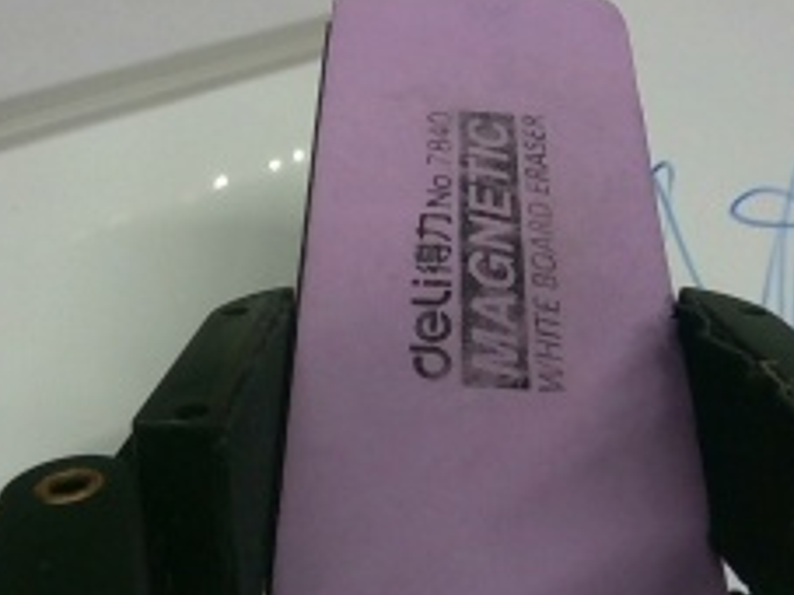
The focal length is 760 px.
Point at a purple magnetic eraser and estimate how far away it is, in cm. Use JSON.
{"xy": [498, 561], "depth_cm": 8.2}
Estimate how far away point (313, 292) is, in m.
0.09
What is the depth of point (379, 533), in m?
0.08
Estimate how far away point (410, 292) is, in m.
0.10
